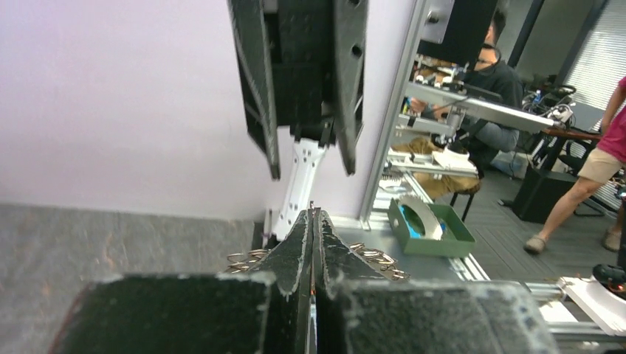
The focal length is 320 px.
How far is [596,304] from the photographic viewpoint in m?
0.733

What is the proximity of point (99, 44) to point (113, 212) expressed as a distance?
1.342 ft

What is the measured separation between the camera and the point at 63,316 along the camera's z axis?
21.82 inches

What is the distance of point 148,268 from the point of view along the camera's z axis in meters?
0.678

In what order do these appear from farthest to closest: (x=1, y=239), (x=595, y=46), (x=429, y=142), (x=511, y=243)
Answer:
(x=595, y=46), (x=511, y=243), (x=429, y=142), (x=1, y=239)

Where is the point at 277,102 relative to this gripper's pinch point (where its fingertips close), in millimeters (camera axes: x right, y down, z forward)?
(-29, -75, 89)

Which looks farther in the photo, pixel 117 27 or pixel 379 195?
pixel 379 195

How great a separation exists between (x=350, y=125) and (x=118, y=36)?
0.731 metres

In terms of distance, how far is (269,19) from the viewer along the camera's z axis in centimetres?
21.5

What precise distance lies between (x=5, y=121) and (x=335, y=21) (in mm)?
930

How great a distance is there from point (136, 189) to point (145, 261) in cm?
25.1

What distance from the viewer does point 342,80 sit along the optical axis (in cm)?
20.2

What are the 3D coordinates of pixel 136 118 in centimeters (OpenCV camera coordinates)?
(-44.4, -14.6, 77.7)

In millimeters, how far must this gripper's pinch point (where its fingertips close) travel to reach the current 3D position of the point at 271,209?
799

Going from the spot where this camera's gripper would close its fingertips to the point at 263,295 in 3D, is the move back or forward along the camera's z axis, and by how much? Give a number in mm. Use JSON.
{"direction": "back", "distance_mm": 114}

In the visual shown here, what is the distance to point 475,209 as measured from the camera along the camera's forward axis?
2939 mm

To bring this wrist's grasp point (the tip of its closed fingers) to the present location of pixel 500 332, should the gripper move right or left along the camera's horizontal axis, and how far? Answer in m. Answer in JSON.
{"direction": "right", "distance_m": 0.019}

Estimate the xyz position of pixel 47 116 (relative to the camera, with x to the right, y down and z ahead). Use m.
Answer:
(-0.647, -0.147, 0.754)

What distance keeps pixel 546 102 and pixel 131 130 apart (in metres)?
4.369

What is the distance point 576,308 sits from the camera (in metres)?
0.764

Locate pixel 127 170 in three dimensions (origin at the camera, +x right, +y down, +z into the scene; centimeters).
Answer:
(-50.2, -1.8, 83.4)

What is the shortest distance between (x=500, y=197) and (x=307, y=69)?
11.742 feet

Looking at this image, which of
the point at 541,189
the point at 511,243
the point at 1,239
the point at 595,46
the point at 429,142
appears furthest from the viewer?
the point at 595,46

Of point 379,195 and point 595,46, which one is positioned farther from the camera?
point 595,46

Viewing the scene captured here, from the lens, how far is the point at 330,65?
229mm

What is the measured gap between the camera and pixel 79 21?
673 mm

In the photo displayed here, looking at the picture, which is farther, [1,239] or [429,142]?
[429,142]
